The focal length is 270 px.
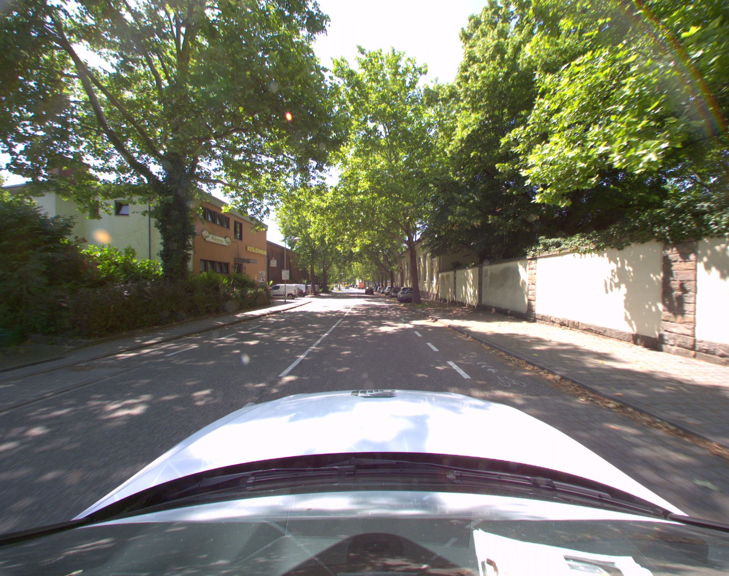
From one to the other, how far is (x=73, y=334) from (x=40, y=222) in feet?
14.9

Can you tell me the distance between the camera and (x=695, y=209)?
201 inches

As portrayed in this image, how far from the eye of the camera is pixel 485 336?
777 cm

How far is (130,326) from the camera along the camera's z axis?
8623mm

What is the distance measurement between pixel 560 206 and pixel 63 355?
12548mm

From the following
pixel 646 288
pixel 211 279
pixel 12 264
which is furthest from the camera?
pixel 211 279

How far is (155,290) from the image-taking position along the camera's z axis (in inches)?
379

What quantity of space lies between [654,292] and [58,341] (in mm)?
14718

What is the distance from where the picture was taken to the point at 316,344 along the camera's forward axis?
727 centimetres

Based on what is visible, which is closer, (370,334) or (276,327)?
(370,334)

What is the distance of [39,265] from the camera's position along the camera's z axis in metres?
7.67

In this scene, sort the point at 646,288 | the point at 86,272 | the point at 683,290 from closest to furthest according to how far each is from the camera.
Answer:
the point at 683,290 < the point at 646,288 < the point at 86,272

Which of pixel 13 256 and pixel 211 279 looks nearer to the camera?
pixel 13 256

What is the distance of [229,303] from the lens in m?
14.6

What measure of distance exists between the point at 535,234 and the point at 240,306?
15.8 metres

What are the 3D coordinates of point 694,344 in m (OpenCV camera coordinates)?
(6.18, 1.10, 5.19)

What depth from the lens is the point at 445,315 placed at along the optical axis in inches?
534

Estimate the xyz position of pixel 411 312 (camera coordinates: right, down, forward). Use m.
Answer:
(2.55, 1.56, 16.76)

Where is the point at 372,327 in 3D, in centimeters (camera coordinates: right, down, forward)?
(11, 154, 1032)

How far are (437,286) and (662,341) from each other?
2255 centimetres

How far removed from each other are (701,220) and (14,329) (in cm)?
1578

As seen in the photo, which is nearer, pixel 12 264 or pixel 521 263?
pixel 12 264

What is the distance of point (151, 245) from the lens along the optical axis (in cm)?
1659
